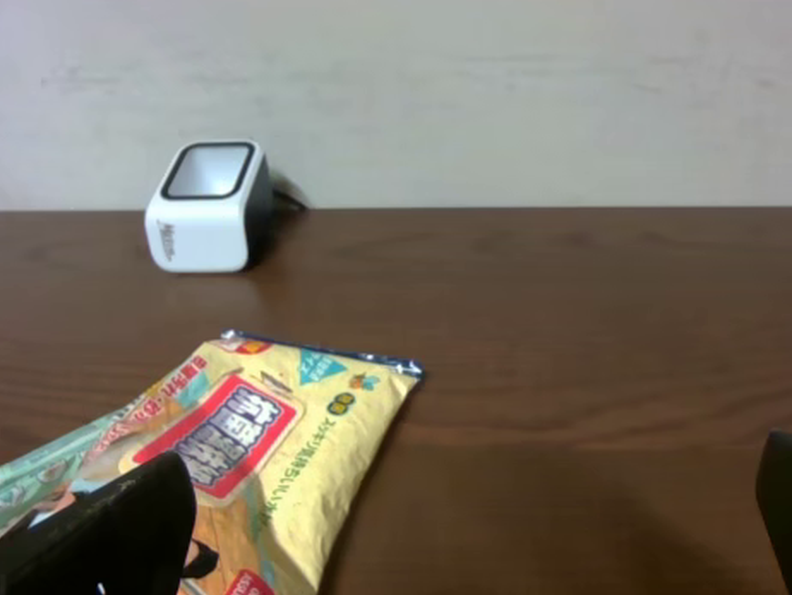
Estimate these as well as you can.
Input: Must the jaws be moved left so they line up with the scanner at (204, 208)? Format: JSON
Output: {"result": true}
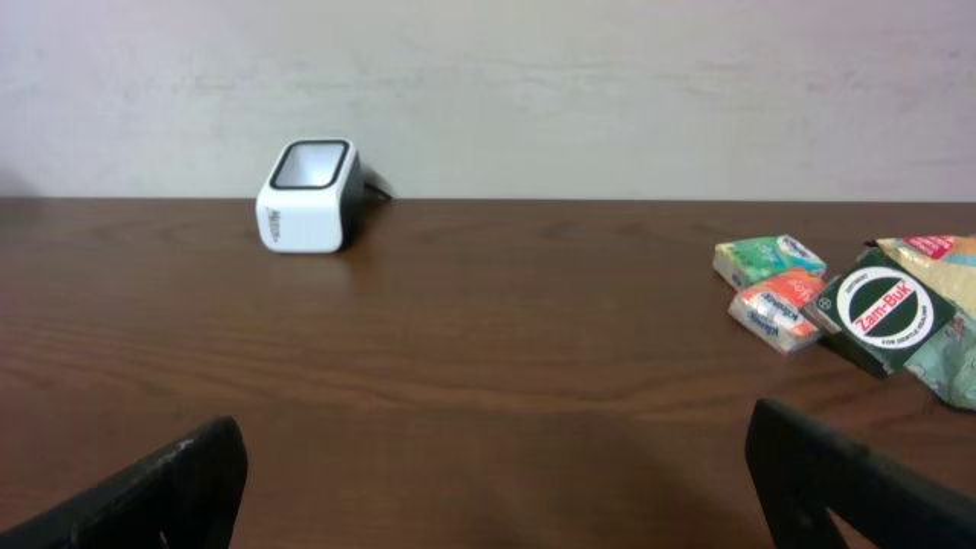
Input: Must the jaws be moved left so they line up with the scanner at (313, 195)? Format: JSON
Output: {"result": true}
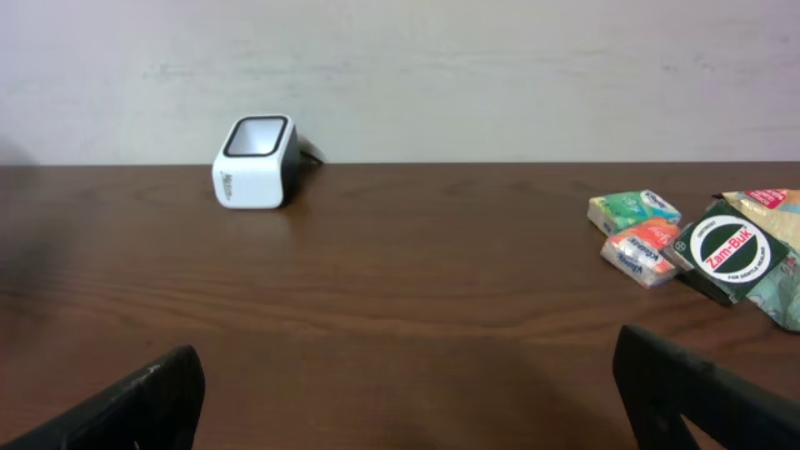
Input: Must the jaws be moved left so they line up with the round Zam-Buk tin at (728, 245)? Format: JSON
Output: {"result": false}
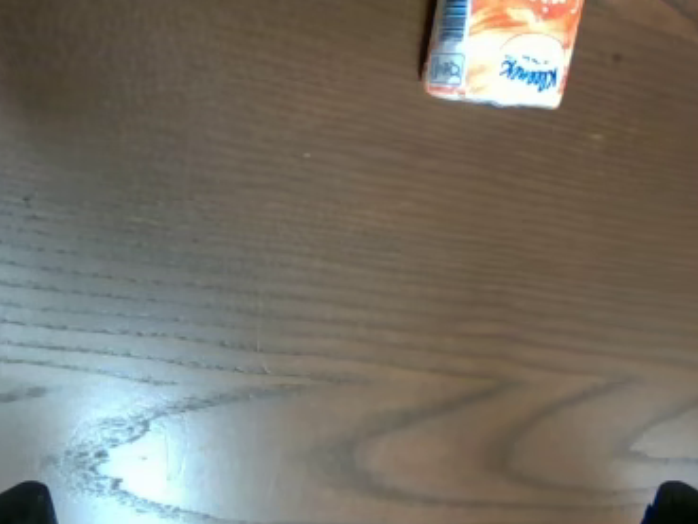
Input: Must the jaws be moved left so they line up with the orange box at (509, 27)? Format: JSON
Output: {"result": false}
